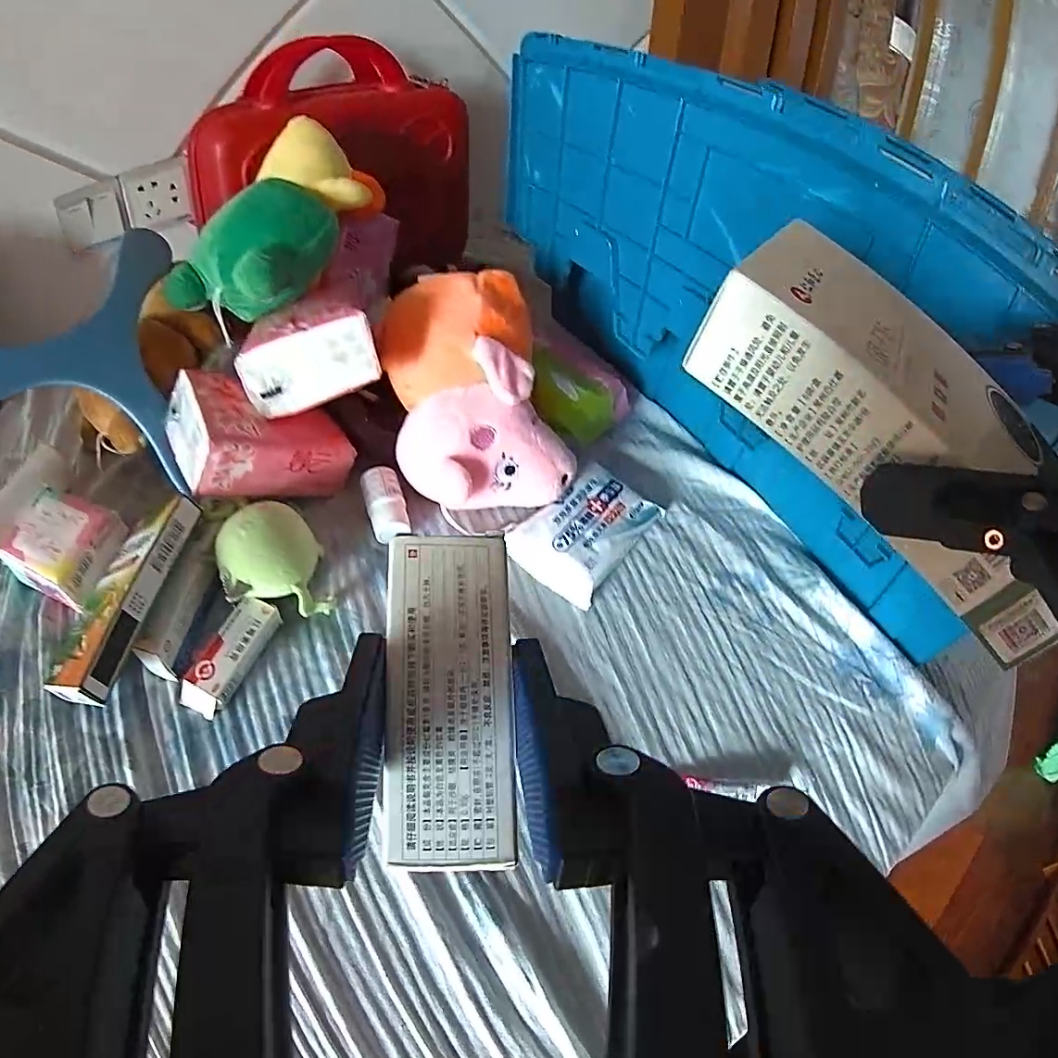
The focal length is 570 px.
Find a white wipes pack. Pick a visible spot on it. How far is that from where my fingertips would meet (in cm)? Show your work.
Where the fingertips would meet: pixel (444, 654), depth ~ 13.1 cm
White wipes pack: pixel (585, 531), depth ~ 39.5 cm
Forward = object depth - fingertip depth = 39.5 - 13.1 = 26.4 cm
Right of the fingertips ~ 9.9 cm
Down from the fingertips ~ -1.7 cm
Straight-line distance = sqrt(forward**2 + right**2 + down**2) = sqrt(26.4**2 + 9.9**2 + (-1.7)**2) = 28.2 cm
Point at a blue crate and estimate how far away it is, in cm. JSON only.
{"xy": [724, 188], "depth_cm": 28.1}
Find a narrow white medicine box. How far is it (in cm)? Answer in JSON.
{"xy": [447, 698], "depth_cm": 11.4}
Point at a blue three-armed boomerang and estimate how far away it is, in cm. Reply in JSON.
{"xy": [75, 346], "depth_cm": 33.8}
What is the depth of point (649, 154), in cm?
31.4
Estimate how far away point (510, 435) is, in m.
0.385
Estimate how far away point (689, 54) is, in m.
0.572
